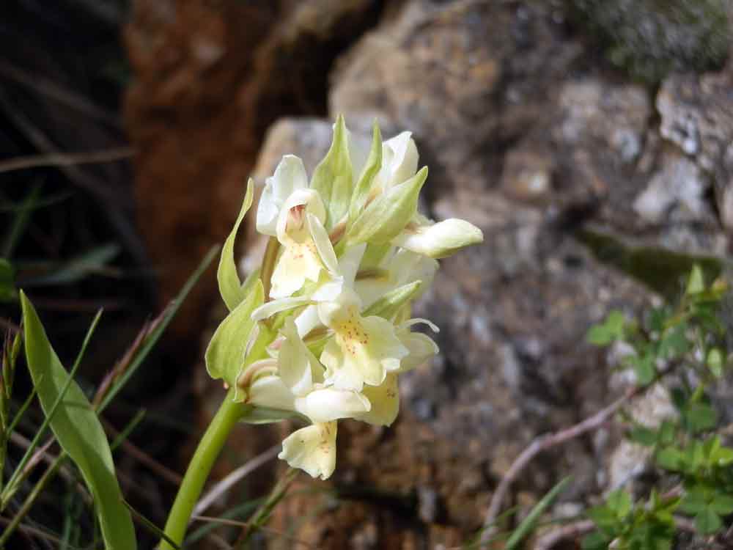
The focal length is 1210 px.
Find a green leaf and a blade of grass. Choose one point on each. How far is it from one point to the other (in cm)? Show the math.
Green leaf: at (228, 259), depth ≈ 23.8 cm
Blade of grass: at (158, 329), depth ≈ 27.5 cm
Gap in the image plane ≈ 2.5 cm
Depth gap = 27.5 − 23.8 = 3.7 cm
Distance = √(gap in the image plane² + depth gap²) = √(2.5² + 3.7²) = 4.5 cm
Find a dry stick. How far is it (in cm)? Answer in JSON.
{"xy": [544, 446], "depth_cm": 33.0}
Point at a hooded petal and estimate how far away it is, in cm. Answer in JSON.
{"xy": [439, 237], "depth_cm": 23.7}
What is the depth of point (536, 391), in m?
0.35
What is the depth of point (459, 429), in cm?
34.0
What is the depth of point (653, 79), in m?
0.40
